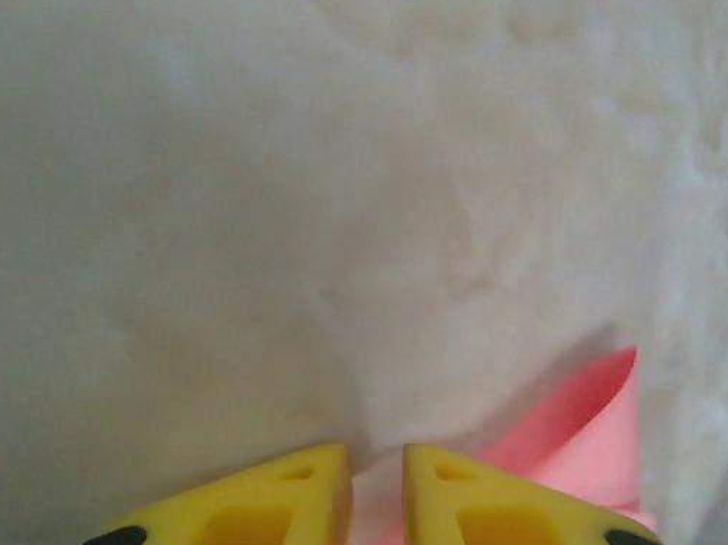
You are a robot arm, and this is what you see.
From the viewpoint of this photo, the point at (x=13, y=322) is 6.2 centimeters away.
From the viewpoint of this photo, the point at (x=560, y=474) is 13.2 centimeters away.
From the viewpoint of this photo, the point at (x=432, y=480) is 7.6 centimeters away.
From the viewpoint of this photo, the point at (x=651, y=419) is 15.9 centimeters away.
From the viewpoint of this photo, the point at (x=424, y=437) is 10.5 centimeters away.
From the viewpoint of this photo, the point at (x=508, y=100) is 9.7 centimeters away.
